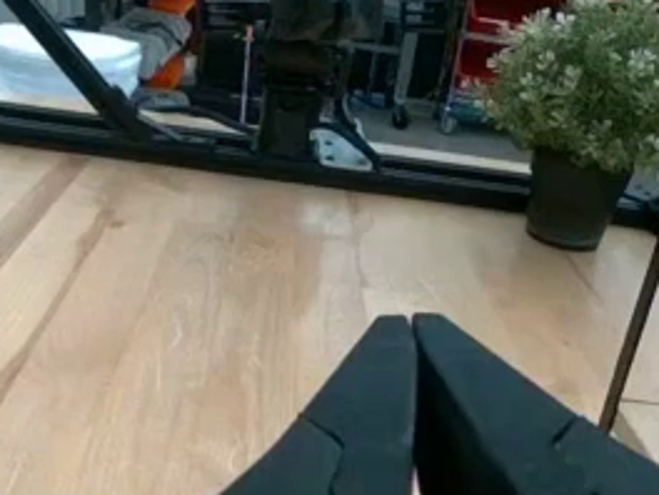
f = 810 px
### Estimate the distance between the camera and pixel (510, 261). A rough figure will do.
That's 0.66 m.

### Am I right that pixel (275, 51) is closer to the camera than pixel (121, 68), or not? True or false?
true

### Tell me if pixel (455, 248) is farther away than pixel (68, 433). True or false?
true

